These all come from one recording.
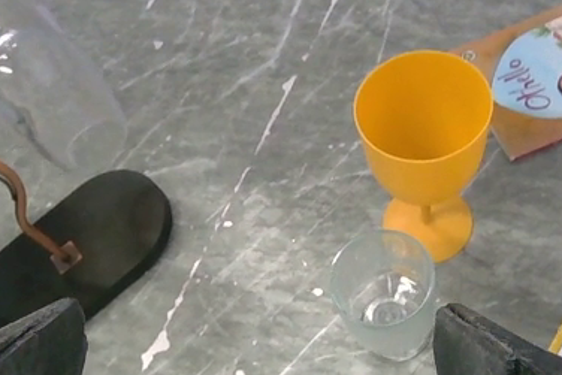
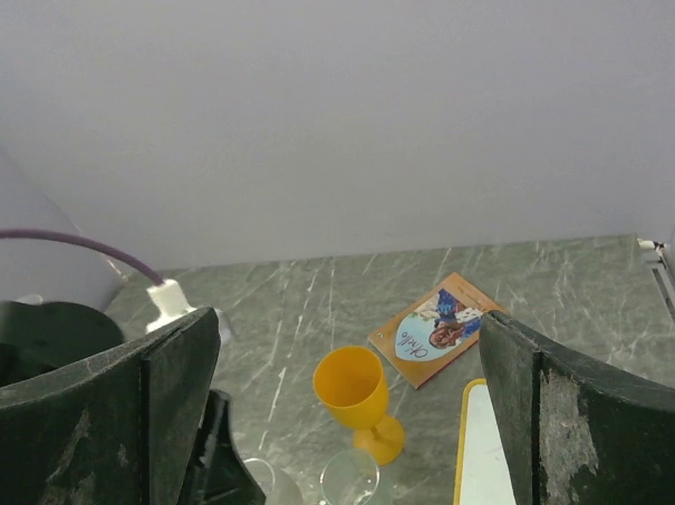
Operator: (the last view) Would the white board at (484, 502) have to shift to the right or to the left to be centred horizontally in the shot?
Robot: left
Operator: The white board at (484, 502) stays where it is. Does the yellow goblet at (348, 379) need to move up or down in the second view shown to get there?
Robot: down
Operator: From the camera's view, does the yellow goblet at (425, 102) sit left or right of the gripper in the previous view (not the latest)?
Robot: right
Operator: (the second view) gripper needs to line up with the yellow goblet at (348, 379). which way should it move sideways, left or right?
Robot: left
